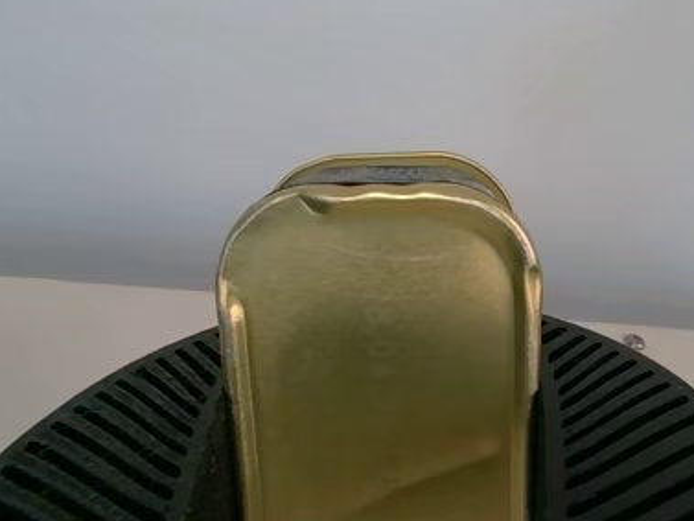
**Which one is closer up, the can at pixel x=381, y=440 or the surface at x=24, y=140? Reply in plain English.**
The can at pixel x=381, y=440 is in front.

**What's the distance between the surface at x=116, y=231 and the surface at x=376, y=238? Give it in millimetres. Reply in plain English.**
About 332 mm.

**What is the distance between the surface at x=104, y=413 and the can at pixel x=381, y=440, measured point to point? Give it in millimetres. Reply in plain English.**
Looks like 40 mm.

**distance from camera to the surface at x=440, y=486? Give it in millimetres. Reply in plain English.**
107 mm from the camera.

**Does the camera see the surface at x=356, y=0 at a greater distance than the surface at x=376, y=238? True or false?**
true

